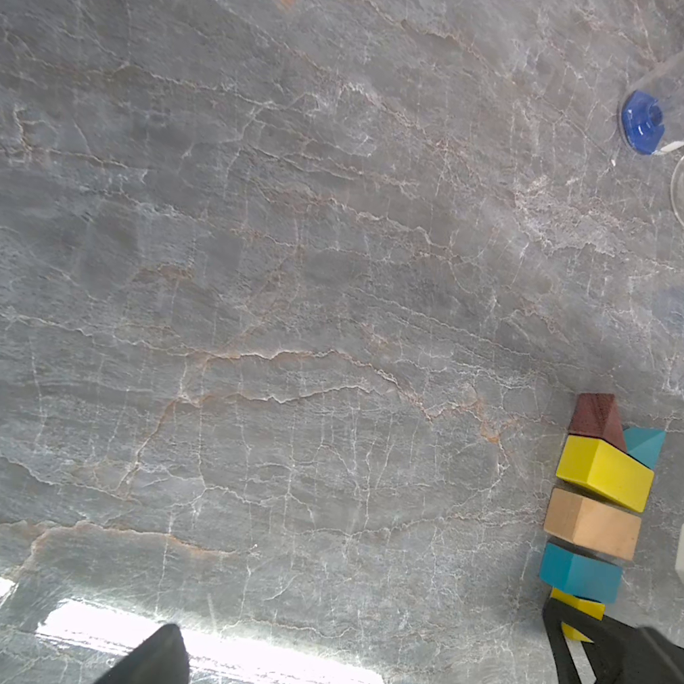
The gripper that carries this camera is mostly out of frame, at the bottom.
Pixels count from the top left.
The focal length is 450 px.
1. my fingertips and the yellow brick @ column 594, row 467: how far apart in m? Answer in JSON.
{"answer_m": 0.237}
